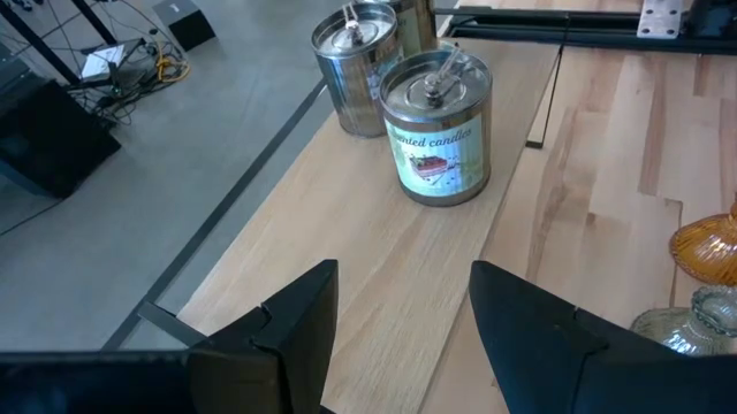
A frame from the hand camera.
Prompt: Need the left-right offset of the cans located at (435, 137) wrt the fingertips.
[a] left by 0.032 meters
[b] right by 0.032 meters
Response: [b]

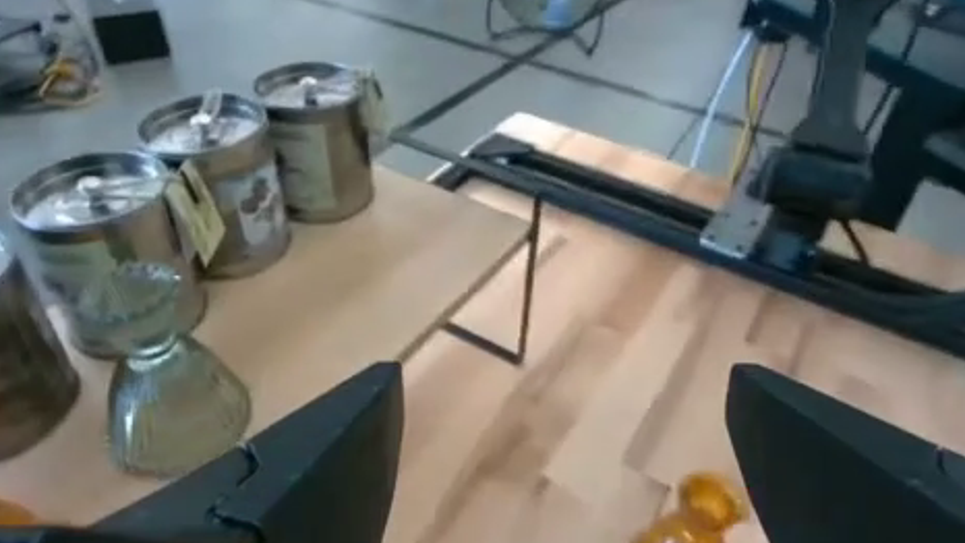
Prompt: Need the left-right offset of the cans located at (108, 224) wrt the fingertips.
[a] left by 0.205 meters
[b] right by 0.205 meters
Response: [a]

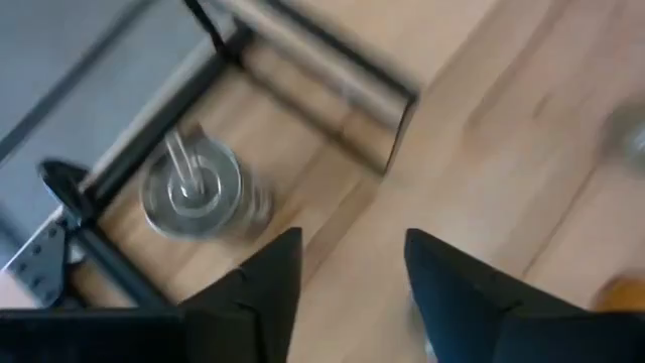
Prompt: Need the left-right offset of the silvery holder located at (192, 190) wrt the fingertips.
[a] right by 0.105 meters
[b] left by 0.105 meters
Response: [b]

